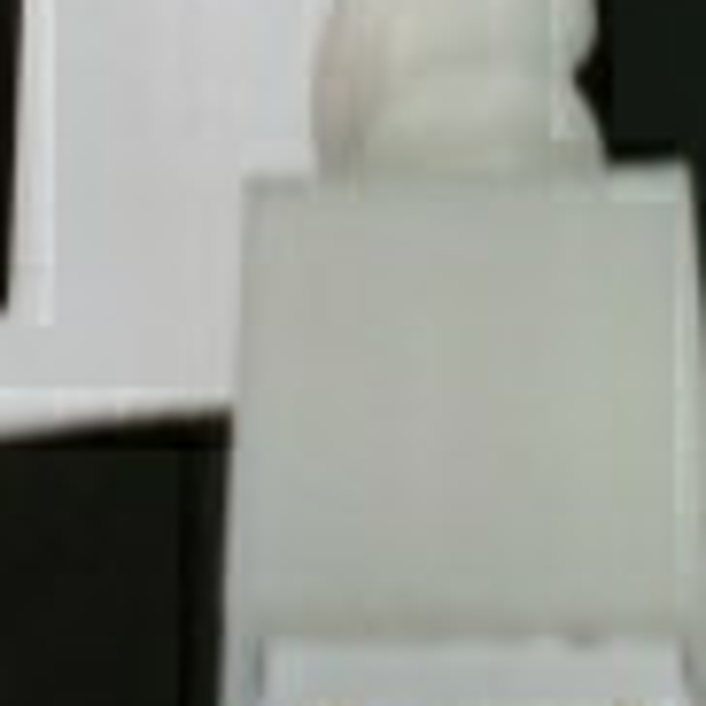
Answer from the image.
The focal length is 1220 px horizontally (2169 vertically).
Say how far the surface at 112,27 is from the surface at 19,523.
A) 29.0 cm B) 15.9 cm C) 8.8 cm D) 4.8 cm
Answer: D)
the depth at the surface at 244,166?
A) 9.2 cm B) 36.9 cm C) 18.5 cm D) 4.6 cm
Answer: C)
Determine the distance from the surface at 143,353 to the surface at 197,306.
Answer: 0.9 cm
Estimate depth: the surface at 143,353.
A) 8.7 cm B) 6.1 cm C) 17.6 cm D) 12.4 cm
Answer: C)
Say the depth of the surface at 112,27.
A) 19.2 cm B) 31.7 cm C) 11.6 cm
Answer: A)
